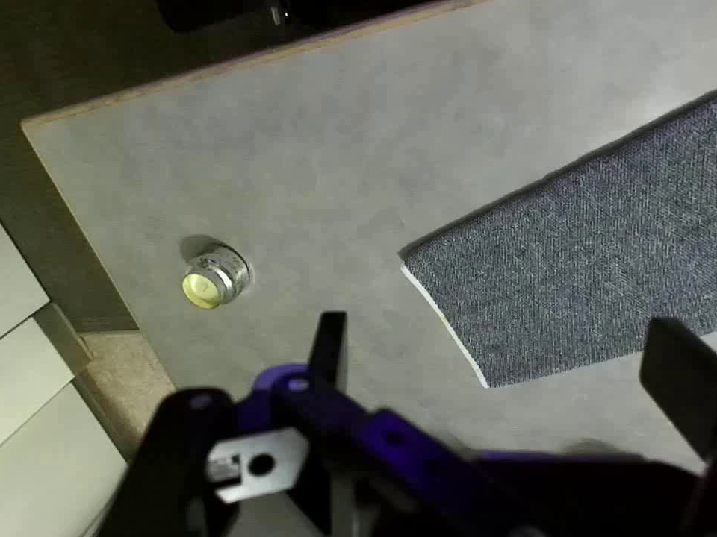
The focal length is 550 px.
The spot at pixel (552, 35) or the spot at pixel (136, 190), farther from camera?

the spot at pixel (136, 190)

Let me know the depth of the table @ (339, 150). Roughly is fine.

approx. 639 millimeters

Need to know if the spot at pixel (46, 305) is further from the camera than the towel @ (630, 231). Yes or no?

yes

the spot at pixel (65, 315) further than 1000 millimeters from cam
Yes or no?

yes

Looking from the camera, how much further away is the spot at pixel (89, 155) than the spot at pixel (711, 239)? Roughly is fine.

approx. 229 millimeters

